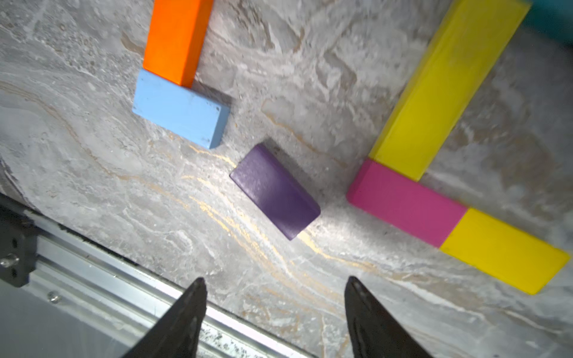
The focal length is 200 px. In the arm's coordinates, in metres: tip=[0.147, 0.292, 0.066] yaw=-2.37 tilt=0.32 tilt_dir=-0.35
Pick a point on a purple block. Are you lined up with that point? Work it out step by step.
Purple block: pixel (274, 192)
Where the gripper would land: (289, 242)
Error right in the image ≈ -0.011 m
Error up in the image ≈ 0.033 m
Image right, in the arm's axes = (cos(yaw), sin(yaw)) = (cos(-2.37), sin(-2.37)) = (-0.717, -0.697)
Image up, in the arm's axes = (-sin(yaw), cos(yaw)) = (0.697, -0.717)
Move = error right * image right + error up * image up = -0.011 * (-0.717, -0.697) + 0.033 * (0.697, -0.717) = (0.031, -0.016) m
Goal = tip + move = (0.147, 0.292) + (0.031, -0.016) = (0.178, 0.276) m
Length of the move = sqrt(0.031^2 + (-0.016)^2) = 0.035 m
Lined up (within 0.02 m)? 0.035 >= 0.02, so no
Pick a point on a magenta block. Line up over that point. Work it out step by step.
Magenta block: pixel (403, 203)
Where the gripper would land: (289, 242)
Error right in the image ≈ 0.069 m
Error up in the image ≈ 0.031 m
Image right, in the arm's axes = (cos(yaw), sin(yaw)) = (cos(-2.37), sin(-2.37)) = (-0.717, -0.697)
Image up, in the arm's axes = (-sin(yaw), cos(yaw)) = (0.697, -0.717)
Move = error right * image right + error up * image up = 0.069 * (-0.717, -0.697) + 0.031 * (0.697, -0.717) = (-0.028, -0.070) m
Goal = tip + move = (0.147, 0.292) + (-0.028, -0.070) = (0.119, 0.222) m
Length of the move = sqrt((-0.028)^2 + (-0.070)^2) = 0.075 m
Lined up to begin with (within 0.02 m)? 0.075 >= 0.02, so no
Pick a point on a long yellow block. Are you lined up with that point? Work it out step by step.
Long yellow block: pixel (446, 89)
Where the gripper would land: (289, 242)
Error right in the image ≈ 0.083 m
Error up in the image ≈ 0.090 m
Image right, in the arm's axes = (cos(yaw), sin(yaw)) = (cos(-2.37), sin(-2.37)) = (-0.717, -0.697)
Image up, in the arm's axes = (-sin(yaw), cos(yaw)) = (0.697, -0.717)
Move = error right * image right + error up * image up = 0.083 * (-0.717, -0.697) + 0.090 * (0.697, -0.717) = (0.003, -0.122) m
Goal = tip + move = (0.147, 0.292) + (0.003, -0.122) = (0.150, 0.170) m
Length of the move = sqrt(0.003^2 + (-0.122)^2) = 0.122 m
Lined up (within 0.02 m)? 0.122 >= 0.02, so no
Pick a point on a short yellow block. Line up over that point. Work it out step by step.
Short yellow block: pixel (502, 248)
Where the gripper would land: (289, 242)
Error right in the image ≈ 0.126 m
Error up in the image ≈ 0.007 m, ignoring height (the point only appears below the landing spot because of the viewpoint)
Image right, in the arm's axes = (cos(yaw), sin(yaw)) = (cos(-2.37), sin(-2.37)) = (-0.717, -0.697)
Image up, in the arm's axes = (-sin(yaw), cos(yaw)) = (0.697, -0.717)
Move = error right * image right + error up * image up = 0.126 * (-0.717, -0.697) + 0.007 * (0.697, -0.717) = (-0.085, -0.093) m
Goal = tip + move = (0.147, 0.292) + (-0.085, -0.093) = (0.062, 0.199) m
Length of the move = sqrt((-0.085)^2 + (-0.093)^2) = 0.126 m
Lined up to begin with (within 0.02 m)? 0.126 >= 0.02, so no
